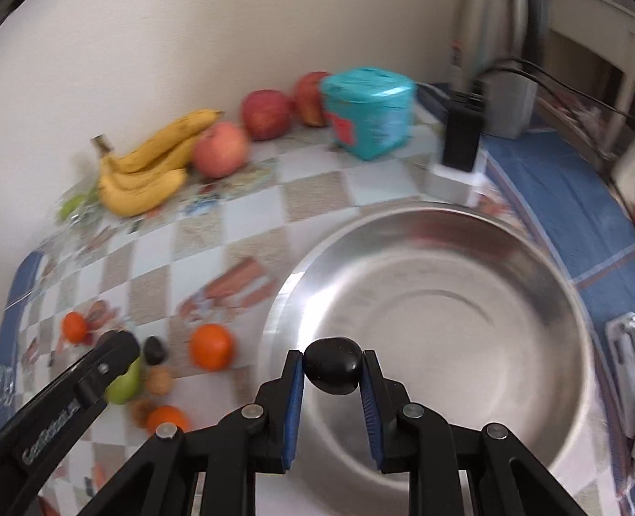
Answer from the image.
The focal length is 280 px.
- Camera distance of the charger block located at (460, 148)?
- ~0.203 m
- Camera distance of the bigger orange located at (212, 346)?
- ~0.178 m
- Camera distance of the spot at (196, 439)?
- ~0.063 m
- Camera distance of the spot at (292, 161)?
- ~0.315 m
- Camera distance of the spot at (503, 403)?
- ~0.141 m
